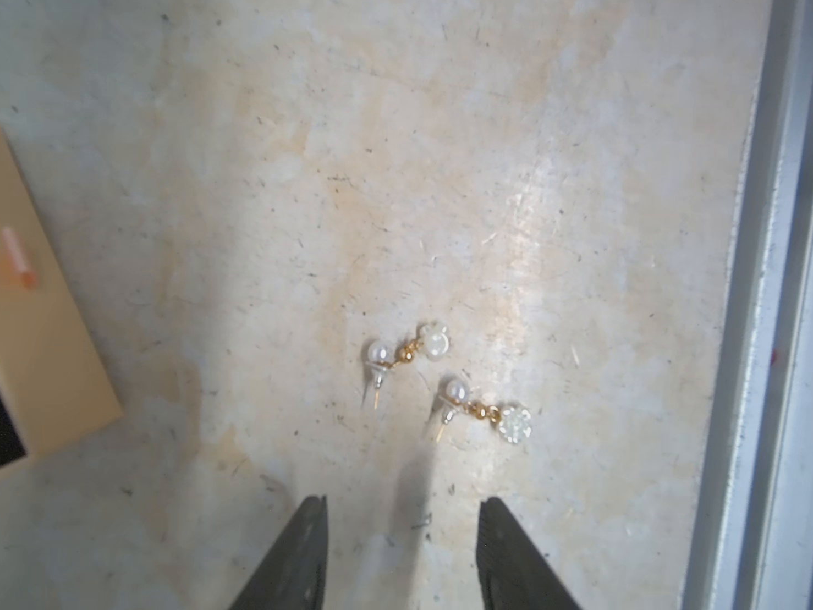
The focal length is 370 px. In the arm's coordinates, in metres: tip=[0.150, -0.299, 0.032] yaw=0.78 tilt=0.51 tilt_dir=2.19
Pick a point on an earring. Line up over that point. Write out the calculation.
Earring: pixel (509, 416)
Where the gripper would land: (386, 473)
Error right in the image ≈ 0.039 m
Error up in the image ≈ 0.016 m
Image right, in the arm's axes = (cos(yaw), sin(yaw)) = (cos(0.78), sin(0.78)) = (0.711, 0.703)
Image up, in the arm's axes = (-sin(yaw), cos(yaw)) = (-0.703, 0.711)
Move = error right × image right + error up × image up = 0.039 × (0.711, 0.703) + 0.016 × (-0.703, 0.711) = (0.016, 0.039) m
Goal = tip + move = (0.150, -0.299) + (0.016, 0.039) = (0.166, -0.260) m
Distance to move = √(0.016² + 0.039²) = 0.042 m
Lined up before moving (within 0.02 m)? 0.042 ≥ 0.02, so no
